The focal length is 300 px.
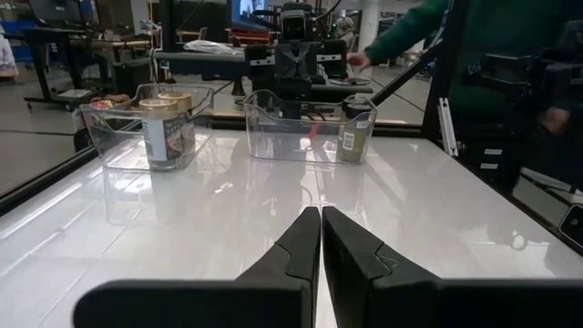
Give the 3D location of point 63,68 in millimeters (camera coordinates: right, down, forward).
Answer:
(-3474, -1476, 4392)

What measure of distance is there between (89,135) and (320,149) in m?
0.413

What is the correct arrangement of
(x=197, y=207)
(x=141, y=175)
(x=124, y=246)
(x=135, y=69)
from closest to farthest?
(x=124, y=246)
(x=197, y=207)
(x=141, y=175)
(x=135, y=69)

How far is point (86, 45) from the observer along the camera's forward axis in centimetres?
437.4

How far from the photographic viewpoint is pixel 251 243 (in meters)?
0.350

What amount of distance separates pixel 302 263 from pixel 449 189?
20.14 inches

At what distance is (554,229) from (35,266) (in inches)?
24.78

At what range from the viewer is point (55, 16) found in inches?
157.01

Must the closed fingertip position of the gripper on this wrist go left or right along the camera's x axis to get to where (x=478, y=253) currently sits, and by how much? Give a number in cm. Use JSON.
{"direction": "right", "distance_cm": 21.2}

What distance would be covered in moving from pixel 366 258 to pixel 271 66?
52.7cm

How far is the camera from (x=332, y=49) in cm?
54.3

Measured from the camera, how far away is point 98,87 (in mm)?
4485

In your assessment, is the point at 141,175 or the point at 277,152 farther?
the point at 277,152

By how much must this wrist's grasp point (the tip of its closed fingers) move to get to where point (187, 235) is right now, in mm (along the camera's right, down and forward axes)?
(-139, 64, 247)

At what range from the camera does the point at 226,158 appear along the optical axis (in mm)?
576

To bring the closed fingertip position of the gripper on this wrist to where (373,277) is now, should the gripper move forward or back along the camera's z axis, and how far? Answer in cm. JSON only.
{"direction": "back", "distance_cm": 5.1}

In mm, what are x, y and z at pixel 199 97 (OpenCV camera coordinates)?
(-193, -141, 603)

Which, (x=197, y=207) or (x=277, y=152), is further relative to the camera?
(x=277, y=152)

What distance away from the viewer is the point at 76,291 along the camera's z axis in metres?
0.275

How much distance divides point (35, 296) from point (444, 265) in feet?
1.351

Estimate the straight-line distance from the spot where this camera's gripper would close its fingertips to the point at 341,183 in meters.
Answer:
0.400

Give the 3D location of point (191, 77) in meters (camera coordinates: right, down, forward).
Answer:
(-0.392, -0.341, 1.128)

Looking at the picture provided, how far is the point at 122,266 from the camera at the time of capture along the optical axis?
0.306 m

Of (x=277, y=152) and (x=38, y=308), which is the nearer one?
(x=38, y=308)

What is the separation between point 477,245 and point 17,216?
1.918 feet

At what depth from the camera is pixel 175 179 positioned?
48.3 centimetres

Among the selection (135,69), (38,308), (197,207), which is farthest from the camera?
(135,69)
